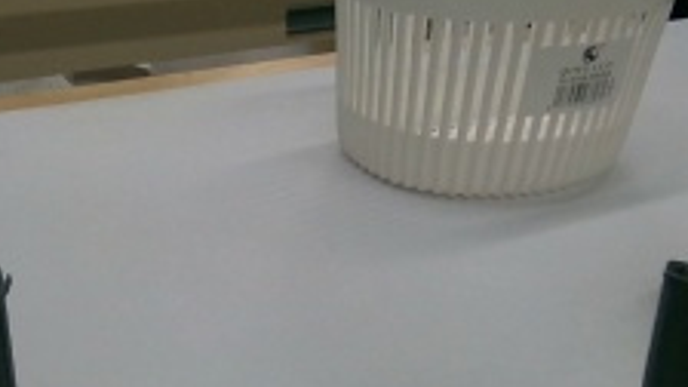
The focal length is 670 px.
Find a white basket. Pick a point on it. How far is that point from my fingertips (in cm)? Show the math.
Where the fingertips would meet: at (316, 292), depth ≈ 11.4 cm
White basket: at (505, 66), depth ≈ 27.4 cm
Forward = object depth - fingertip depth = 27.4 - 11.4 = 16.0 cm
Right of the fingertips ≈ 9.2 cm
Down from the fingertips ≈ -8.3 cm
Total distance = √(forward² + right² + down²) = √(16.0² + 9.2² + (-8.3)²) = 20.2 cm
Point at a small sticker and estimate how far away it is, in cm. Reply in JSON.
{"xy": [585, 81], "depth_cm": 28.4}
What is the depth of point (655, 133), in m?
0.381
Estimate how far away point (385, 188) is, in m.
0.325
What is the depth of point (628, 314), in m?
0.239
